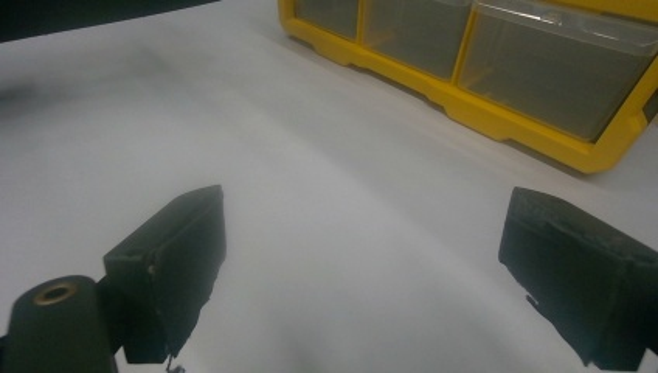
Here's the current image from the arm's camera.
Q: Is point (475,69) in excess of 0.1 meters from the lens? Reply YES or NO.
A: YES.
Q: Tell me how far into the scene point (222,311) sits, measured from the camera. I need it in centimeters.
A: About 18.1 centimeters.
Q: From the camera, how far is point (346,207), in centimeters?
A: About 23.4 centimeters.
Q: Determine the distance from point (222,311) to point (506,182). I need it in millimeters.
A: About 214 millimeters.
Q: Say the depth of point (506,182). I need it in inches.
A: About 9.9 inches.
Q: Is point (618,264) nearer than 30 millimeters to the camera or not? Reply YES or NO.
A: NO.
